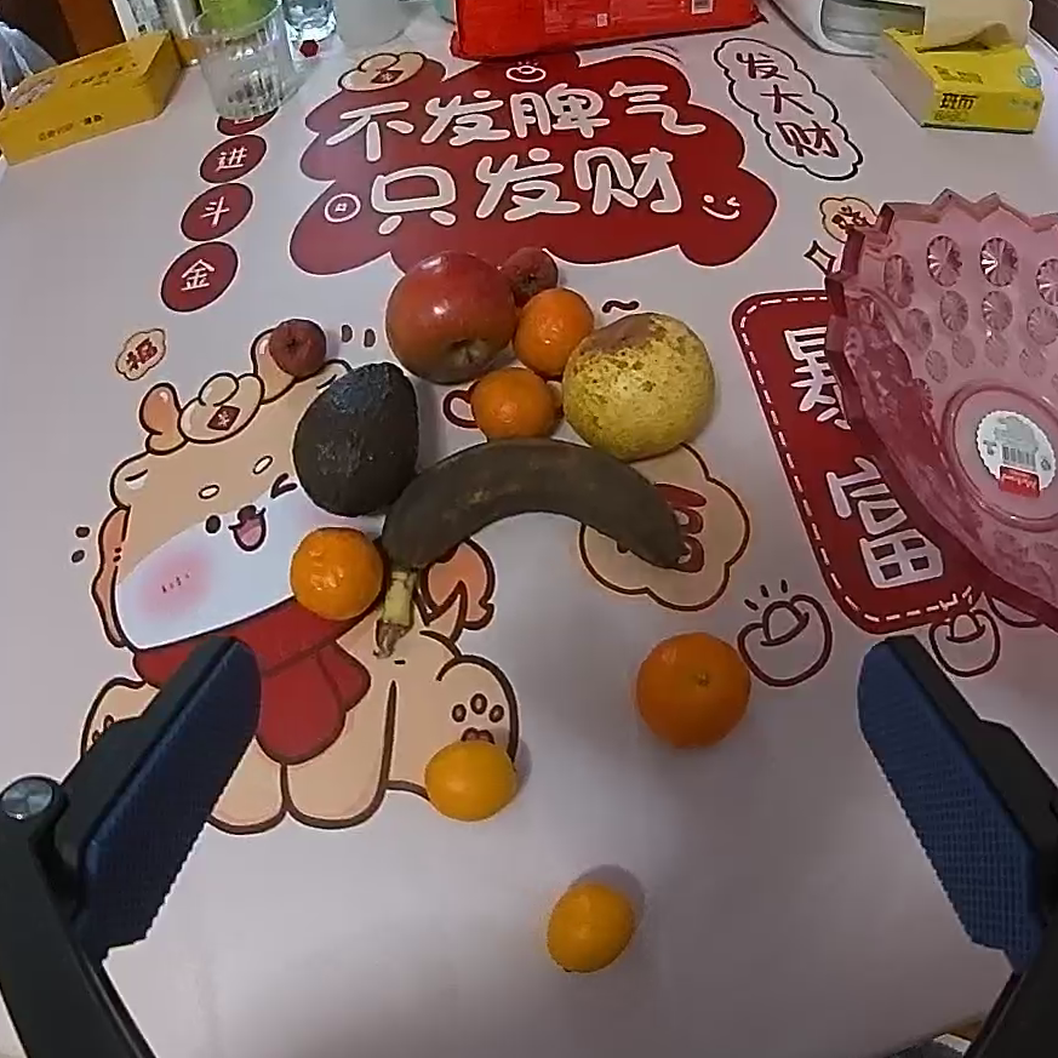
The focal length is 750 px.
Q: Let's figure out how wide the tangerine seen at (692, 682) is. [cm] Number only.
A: 4.5
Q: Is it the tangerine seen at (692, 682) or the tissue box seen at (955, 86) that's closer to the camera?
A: tangerine
